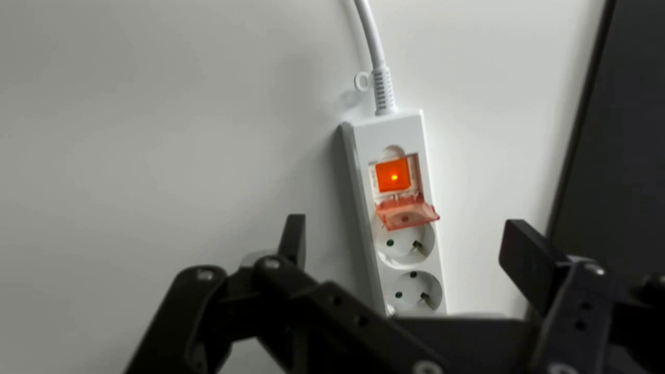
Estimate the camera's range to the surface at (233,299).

11.0 centimetres

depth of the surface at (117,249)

27.4 centimetres

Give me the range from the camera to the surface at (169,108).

25.7 centimetres

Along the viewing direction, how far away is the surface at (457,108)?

28.4 centimetres

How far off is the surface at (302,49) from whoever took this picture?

25.9 centimetres

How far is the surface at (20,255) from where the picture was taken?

26.7 centimetres

